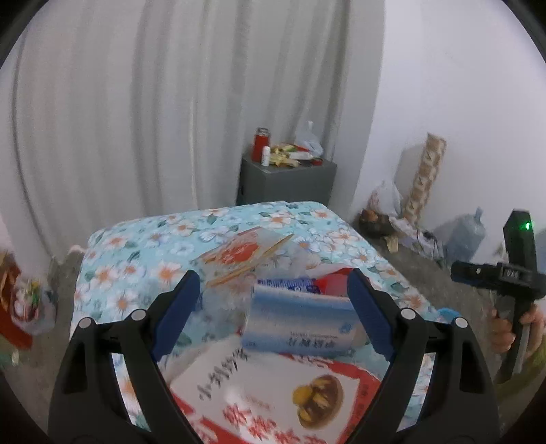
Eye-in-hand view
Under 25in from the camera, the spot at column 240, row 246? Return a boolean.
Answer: true
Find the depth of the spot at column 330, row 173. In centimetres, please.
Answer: around 131.5cm
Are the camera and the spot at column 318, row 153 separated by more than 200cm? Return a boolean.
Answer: false
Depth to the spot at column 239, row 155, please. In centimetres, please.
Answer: around 113.8cm
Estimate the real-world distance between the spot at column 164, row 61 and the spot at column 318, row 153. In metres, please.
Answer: around 1.112m
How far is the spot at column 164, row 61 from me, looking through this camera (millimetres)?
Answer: around 667mm
